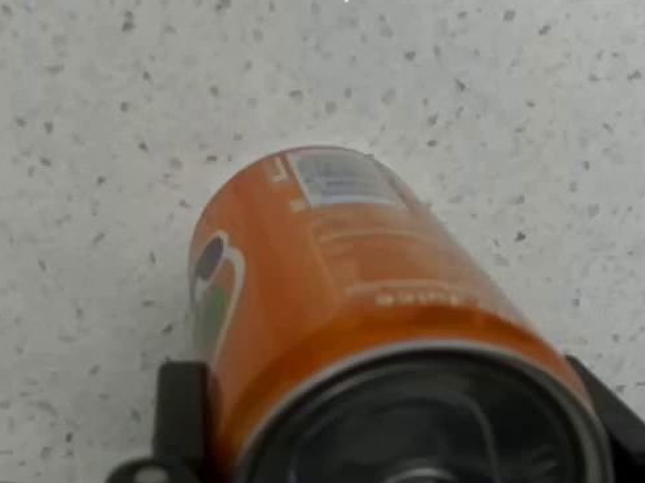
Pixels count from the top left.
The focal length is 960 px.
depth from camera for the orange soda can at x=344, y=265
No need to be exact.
roughly 15 cm
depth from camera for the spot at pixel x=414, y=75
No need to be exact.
roughly 22 cm
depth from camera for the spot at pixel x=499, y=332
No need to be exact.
roughly 14 cm
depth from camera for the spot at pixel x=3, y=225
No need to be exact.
roughly 21 cm
